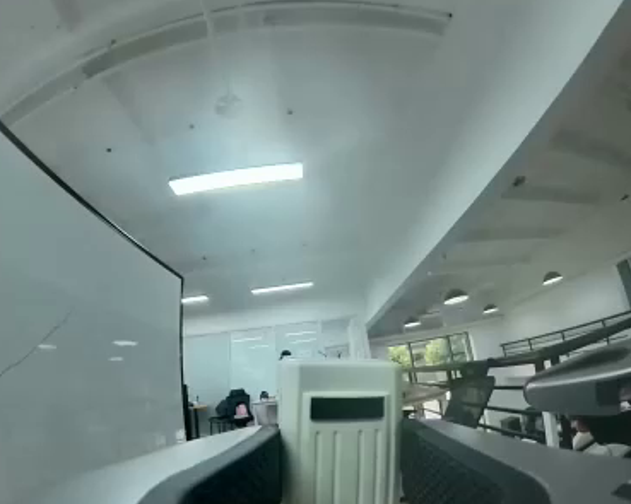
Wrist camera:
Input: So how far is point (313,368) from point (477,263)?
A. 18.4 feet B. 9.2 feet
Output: A.
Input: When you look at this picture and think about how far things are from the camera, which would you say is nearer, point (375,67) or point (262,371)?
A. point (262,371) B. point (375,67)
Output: B.
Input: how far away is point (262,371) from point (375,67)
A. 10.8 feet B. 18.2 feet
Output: B.
